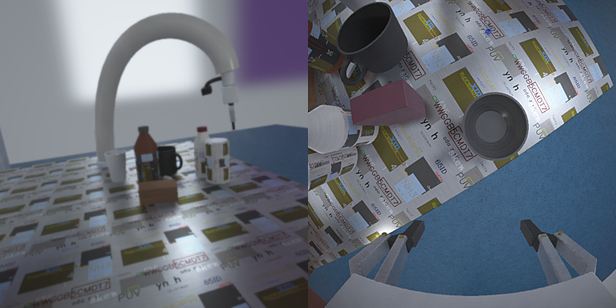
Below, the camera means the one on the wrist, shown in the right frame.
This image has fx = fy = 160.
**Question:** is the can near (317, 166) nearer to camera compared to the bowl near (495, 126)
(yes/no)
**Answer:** yes

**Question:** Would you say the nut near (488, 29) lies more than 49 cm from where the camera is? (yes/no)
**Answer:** no

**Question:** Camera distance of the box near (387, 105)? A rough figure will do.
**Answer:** It's about 14 cm away.

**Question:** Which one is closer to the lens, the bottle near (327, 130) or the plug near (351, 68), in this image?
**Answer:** The bottle is the nearer one.

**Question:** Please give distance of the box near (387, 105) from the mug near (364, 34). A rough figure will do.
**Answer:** The distance is about 19 cm.

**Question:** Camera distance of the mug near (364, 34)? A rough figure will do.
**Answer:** Roughly 18 cm.

